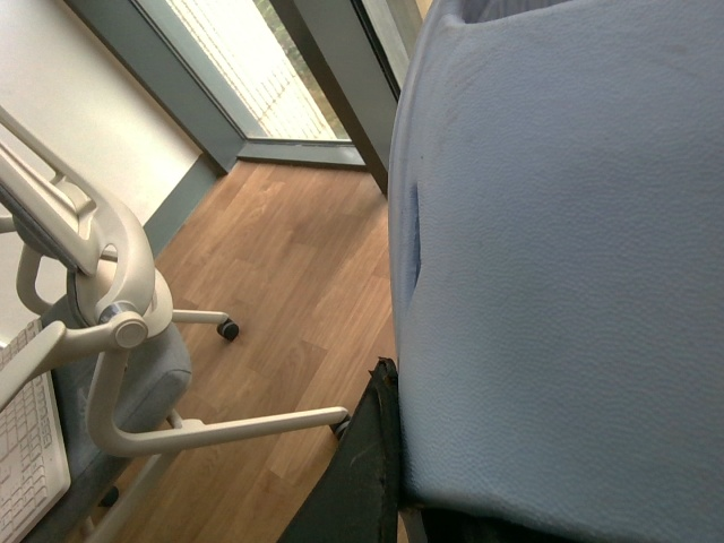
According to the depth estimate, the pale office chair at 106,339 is 0.475 m from the camera.
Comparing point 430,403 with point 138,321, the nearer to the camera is point 430,403.
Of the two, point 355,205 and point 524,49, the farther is point 355,205.
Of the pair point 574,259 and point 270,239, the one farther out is point 270,239.
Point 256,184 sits 1.562 m from the camera.
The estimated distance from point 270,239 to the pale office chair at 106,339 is 0.887 m.
